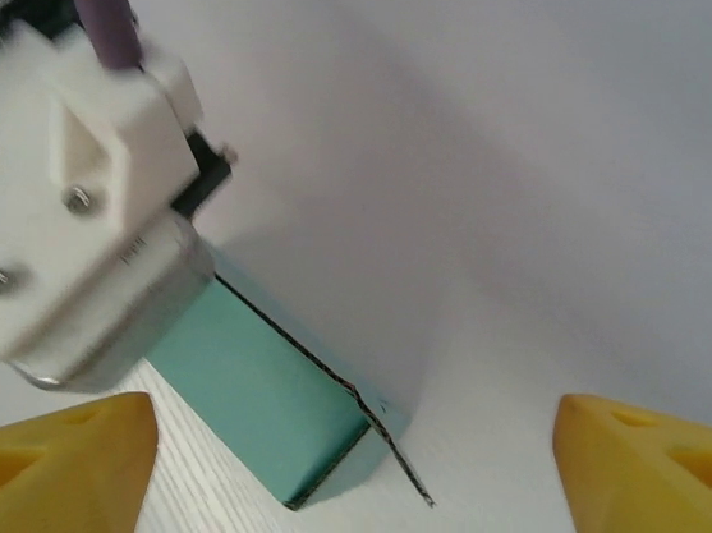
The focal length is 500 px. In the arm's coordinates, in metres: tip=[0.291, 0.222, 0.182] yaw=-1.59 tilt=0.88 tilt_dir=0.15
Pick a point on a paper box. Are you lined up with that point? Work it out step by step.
Paper box: pixel (265, 399)
Spot straight below the gripper: (429, 429)
Offset right in the picture ~ -0.042 m
Offset up in the picture ~ 0.008 m
Picture right, in the arm's axes = (cos(yaw), sin(yaw)) = (cos(-1.59), sin(-1.59)) = (-0.019, -1.000)
Picture up, in the arm's axes = (-sin(yaw), cos(yaw)) = (1.000, -0.019)
Move = offset right * picture right + offset up * picture up = -0.042 * (-0.019, -1.000) + 0.008 * (1.000, -0.019) = (0.009, 0.042) m
Goal = tip + move = (0.291, 0.222) + (0.009, 0.042) = (0.300, 0.264) m
Length of the move = sqrt(0.009**2 + 0.042**2) = 0.043 m
Lined up (within 0.02 m)? 0.043 >= 0.02, so no
